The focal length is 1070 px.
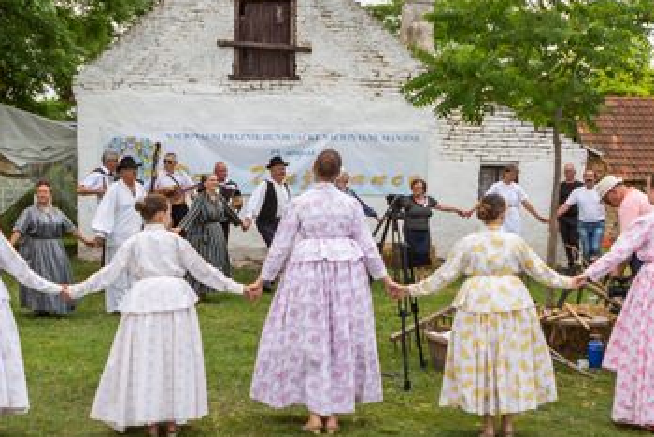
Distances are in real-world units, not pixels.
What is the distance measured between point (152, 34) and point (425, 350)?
9.96 metres

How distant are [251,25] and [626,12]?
8.05m

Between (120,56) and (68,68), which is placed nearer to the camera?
(120,56)

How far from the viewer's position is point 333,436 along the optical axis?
737cm

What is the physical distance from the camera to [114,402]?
7.16m

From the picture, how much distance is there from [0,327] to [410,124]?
1268 centimetres

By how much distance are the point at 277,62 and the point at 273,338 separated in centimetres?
1185

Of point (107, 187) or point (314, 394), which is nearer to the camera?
point (314, 394)

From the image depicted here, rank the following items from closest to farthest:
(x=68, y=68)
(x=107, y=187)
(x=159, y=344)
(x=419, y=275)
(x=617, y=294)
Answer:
(x=159, y=344)
(x=617, y=294)
(x=107, y=187)
(x=419, y=275)
(x=68, y=68)

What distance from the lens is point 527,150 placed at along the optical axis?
64.5 feet

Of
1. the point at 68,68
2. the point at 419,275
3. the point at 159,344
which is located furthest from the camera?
the point at 68,68

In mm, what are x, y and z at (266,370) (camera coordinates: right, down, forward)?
(-431, 1072, 7634)

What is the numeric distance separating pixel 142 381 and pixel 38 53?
16179 millimetres

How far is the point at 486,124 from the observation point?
1955cm

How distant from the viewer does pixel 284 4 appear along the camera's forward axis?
1894 cm

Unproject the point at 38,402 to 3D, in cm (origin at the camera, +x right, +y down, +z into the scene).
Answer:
(-222, 141, 822)

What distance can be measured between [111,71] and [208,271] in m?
11.7

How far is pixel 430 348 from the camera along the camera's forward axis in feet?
32.5

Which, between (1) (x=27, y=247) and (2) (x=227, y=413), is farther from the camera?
(1) (x=27, y=247)

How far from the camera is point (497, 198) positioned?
24.0 feet

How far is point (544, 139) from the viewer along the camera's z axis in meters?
19.8

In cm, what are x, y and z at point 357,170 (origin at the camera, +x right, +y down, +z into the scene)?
(53, -83, 1867)

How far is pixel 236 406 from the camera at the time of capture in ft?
27.0
